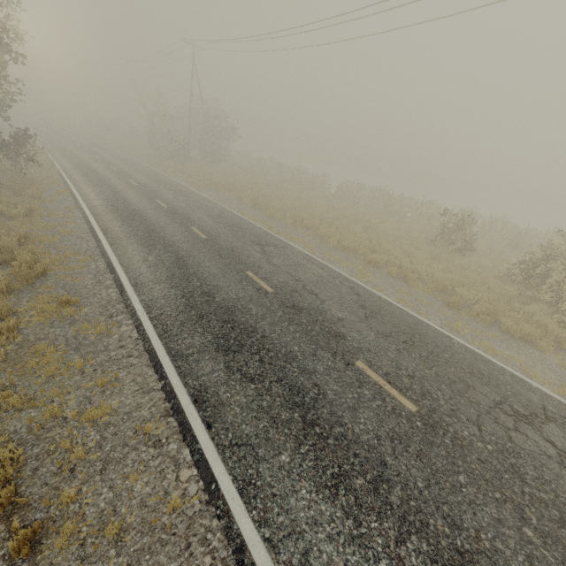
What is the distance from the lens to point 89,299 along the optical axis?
7.73 m

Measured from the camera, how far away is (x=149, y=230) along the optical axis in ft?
40.0

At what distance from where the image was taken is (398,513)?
394 cm

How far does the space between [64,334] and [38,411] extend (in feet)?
6.90

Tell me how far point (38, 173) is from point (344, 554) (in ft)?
85.7

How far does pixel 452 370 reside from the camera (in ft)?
22.3

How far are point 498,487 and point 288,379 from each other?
12.2 ft

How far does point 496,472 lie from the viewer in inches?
182

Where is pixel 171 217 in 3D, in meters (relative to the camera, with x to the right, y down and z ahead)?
(-5.52, -3.21, 13.97)

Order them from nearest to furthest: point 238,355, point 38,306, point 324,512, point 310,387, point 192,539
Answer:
point 192,539, point 324,512, point 310,387, point 238,355, point 38,306

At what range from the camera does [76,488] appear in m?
3.84

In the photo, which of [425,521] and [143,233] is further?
[143,233]

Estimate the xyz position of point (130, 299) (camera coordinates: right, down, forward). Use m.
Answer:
(-4.18, 0.45, 7.75)

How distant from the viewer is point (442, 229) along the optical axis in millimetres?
15812

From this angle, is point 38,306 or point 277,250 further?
point 277,250

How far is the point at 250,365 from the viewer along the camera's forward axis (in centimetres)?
605

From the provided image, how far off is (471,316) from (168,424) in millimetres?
9917

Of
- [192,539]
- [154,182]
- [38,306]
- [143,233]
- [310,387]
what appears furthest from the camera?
[154,182]

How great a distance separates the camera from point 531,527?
3984 millimetres

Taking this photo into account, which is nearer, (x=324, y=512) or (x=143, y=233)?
(x=324, y=512)
